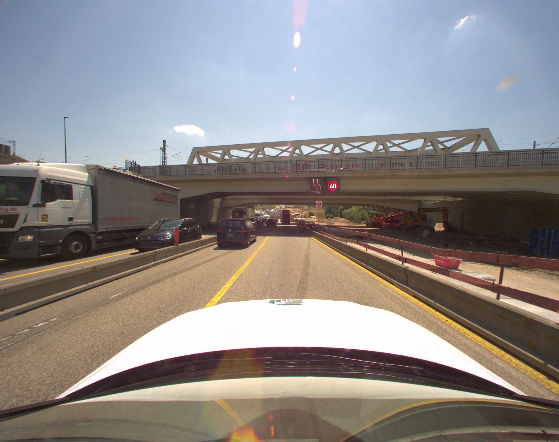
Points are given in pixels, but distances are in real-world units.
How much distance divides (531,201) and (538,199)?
6.99 feet

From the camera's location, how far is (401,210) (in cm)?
5168

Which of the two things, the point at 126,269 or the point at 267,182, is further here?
the point at 267,182

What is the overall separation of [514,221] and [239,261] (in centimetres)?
3790

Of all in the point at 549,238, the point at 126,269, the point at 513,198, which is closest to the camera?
the point at 126,269

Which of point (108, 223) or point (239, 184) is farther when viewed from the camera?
point (239, 184)

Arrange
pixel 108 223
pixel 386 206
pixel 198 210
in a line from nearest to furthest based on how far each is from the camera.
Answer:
pixel 108 223 → pixel 198 210 → pixel 386 206

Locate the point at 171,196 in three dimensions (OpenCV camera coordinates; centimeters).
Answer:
(-809, -169, 1514)

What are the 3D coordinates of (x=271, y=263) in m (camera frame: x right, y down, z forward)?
(-0.43, 1.55, 7.55)

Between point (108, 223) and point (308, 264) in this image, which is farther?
point (108, 223)

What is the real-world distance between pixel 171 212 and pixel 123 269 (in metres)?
10.4

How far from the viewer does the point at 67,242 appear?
25.6 feet

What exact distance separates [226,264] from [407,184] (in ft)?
68.1

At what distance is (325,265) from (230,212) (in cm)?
6368

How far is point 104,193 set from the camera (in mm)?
9496

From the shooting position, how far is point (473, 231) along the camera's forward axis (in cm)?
3357

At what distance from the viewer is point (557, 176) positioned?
59.7 ft

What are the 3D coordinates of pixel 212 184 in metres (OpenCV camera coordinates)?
(-9.01, -4.36, 26.51)

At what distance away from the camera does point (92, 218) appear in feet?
29.1

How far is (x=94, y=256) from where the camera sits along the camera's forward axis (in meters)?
8.80

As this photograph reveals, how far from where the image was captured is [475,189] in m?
19.8

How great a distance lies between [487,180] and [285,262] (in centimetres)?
2299

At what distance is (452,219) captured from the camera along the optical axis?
1488 inches
